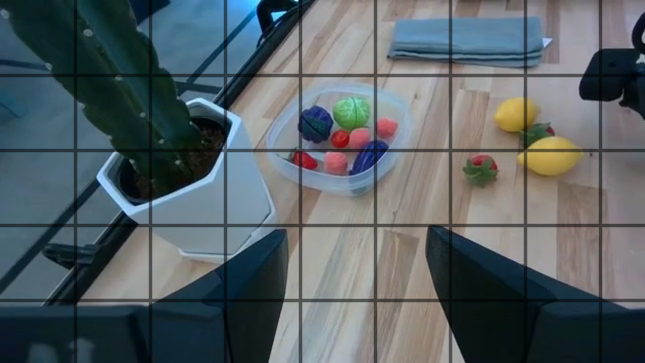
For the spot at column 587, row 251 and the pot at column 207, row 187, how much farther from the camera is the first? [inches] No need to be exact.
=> 2
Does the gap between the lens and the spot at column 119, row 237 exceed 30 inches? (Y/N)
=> N
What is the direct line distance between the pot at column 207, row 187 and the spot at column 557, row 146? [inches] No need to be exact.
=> 14
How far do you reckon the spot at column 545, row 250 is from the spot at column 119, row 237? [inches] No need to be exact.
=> 20
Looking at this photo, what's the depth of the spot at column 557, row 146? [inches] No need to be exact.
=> 14
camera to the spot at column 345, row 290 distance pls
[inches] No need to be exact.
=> 13
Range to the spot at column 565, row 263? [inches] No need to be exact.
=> 13
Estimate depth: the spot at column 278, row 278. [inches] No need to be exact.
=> 4
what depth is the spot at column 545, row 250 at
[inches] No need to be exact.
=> 13
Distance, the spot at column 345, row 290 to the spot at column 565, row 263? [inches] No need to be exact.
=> 9
